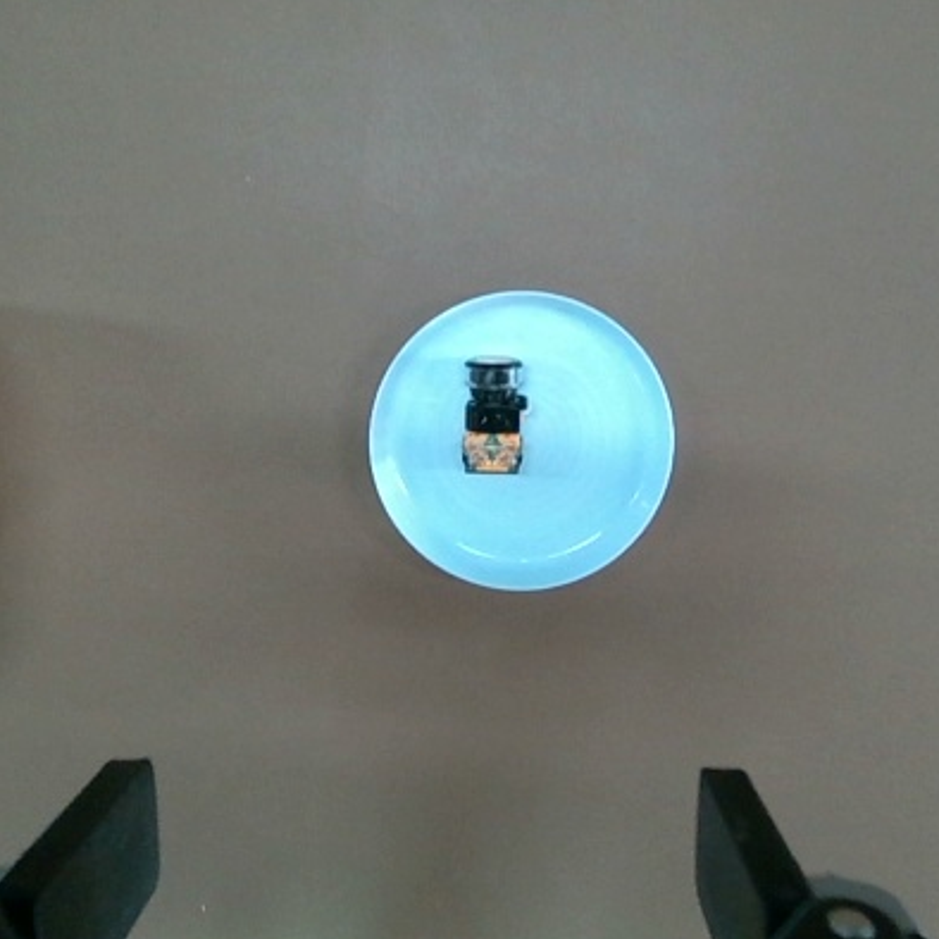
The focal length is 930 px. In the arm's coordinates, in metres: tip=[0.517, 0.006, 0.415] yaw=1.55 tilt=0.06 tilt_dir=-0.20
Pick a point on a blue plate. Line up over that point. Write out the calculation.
Blue plate: at (542, 527)
Going straight down, the gripper lands at: (478, 442)
Gap right in the image ≈ 0.038 m
Gap up in the image ≈ -0.060 m
Image right, in the arm's axes = (cos(yaw), sin(yaw)) = (cos(1.55), sin(1.55)) = (0.021, 1.000)
Image up, in the arm's axes = (-sin(yaw), cos(yaw)) = (-1.000, 0.021)
Move = gap right × image right + gap up × image up = 0.038 × (0.021, 1.000) + (-0.060) × (-1.000, 0.021) = (0.061, 0.037) m
Goal = tip + move = (0.517, 0.006) + (0.061, 0.037) = (0.578, 0.043) m
Length of the move = √(0.061² + 0.037²) = 0.071 m
Already lined up (within 0.02 m)? 0.071 ≥ 0.02, so no
